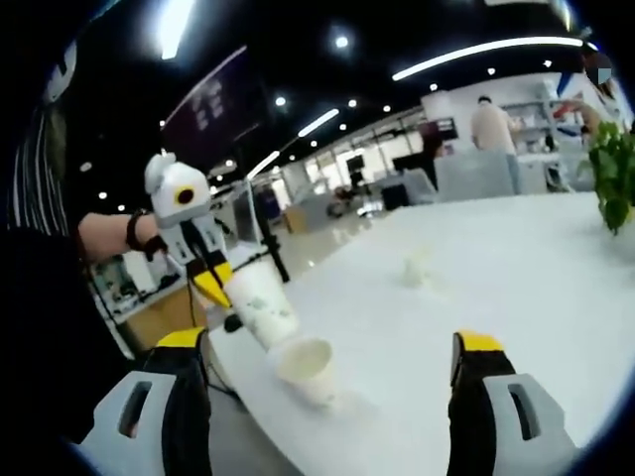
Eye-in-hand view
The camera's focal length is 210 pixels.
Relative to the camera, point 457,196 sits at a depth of 0.97 metres.
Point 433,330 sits 0.30 metres from the camera.
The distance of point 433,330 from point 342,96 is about 4.75 metres.
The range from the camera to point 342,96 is 3.75 metres.
